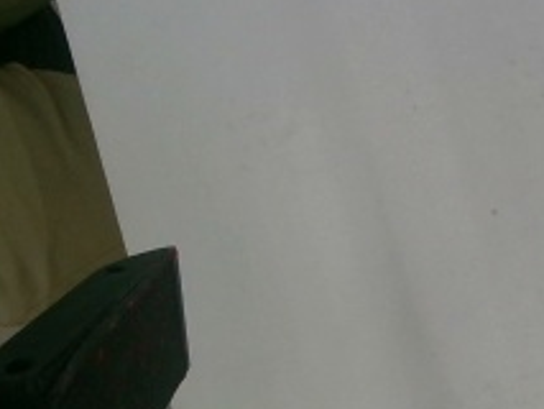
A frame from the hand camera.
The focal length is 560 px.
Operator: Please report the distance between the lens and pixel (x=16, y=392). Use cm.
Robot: 6.3 cm
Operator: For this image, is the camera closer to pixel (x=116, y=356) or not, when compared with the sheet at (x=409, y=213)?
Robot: yes
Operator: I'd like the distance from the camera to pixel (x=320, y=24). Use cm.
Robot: 25.2 cm
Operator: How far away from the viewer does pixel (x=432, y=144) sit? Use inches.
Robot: 9.5 in
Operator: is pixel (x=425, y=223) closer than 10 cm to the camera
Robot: no
